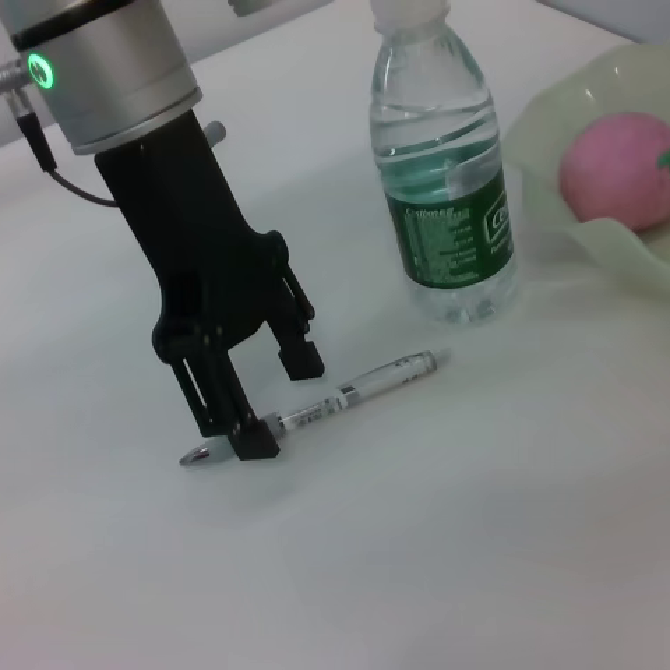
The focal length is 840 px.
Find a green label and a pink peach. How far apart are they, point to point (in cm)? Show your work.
Green label: pixel (454, 240), depth ≈ 41.6 cm
Pink peach: pixel (624, 172), depth ≈ 43.9 cm
Gap across the image ≈ 9.8 cm
Depth gap = 43.9 − 41.6 = 2.3 cm
Distance = √(gap across the image² + depth gap²) = √(9.8² + 2.3²) = 10.1 cm
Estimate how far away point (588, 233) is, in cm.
41.1
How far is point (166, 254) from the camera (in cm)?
35.6
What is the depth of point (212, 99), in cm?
76.2
